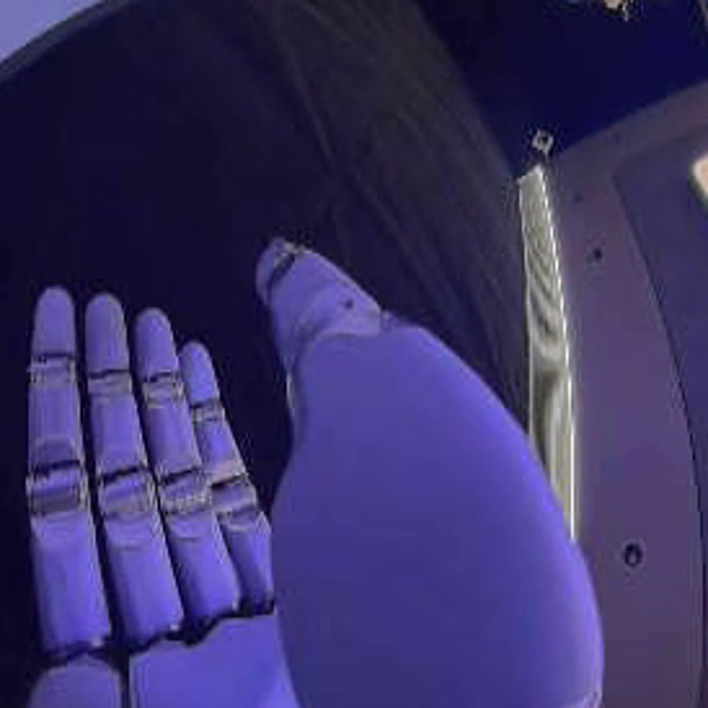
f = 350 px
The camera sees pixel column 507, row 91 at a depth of 226.4 centimeters.
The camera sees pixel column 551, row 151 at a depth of 253.4 centimeters.
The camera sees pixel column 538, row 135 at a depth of 247.1 centimeters.
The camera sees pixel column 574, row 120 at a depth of 230.7 centimeters.
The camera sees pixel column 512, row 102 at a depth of 231.5 centimeters.
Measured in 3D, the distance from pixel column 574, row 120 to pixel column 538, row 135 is 31.8 centimeters.
